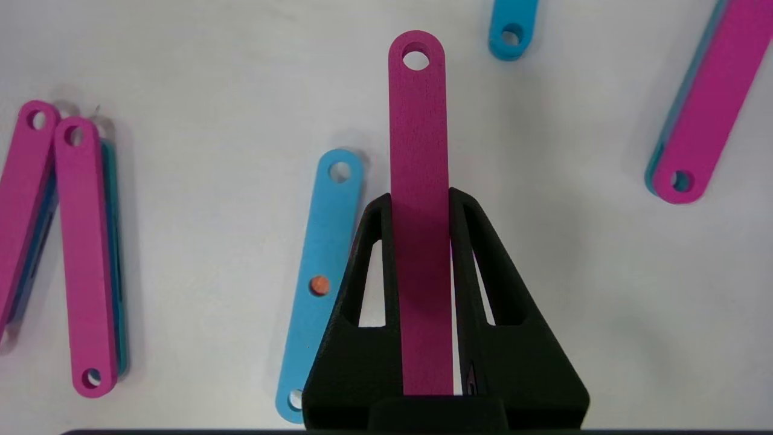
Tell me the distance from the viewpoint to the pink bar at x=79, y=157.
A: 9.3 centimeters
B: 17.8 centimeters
B: 17.8 centimeters
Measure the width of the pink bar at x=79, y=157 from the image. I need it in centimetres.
2.1 centimeters
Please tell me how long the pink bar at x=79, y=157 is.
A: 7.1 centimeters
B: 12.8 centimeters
B: 12.8 centimeters
